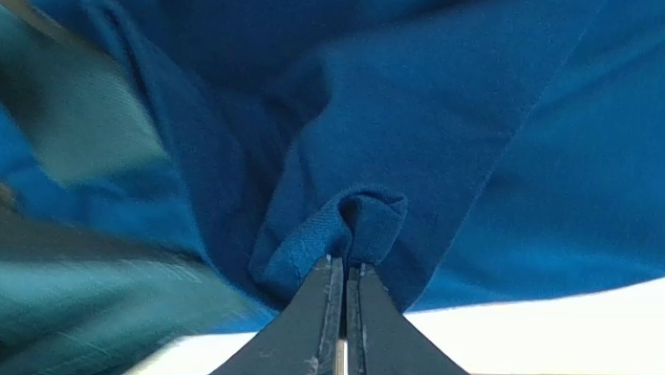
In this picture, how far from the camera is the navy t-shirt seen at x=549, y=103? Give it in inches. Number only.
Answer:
8.3
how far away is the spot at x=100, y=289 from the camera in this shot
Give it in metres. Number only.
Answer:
0.153
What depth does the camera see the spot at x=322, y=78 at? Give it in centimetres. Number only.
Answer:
22.3
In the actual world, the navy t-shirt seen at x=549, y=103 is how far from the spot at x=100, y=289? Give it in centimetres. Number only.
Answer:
15.4
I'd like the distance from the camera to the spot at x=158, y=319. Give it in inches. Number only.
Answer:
6.6
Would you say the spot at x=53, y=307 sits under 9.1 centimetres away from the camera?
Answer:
no
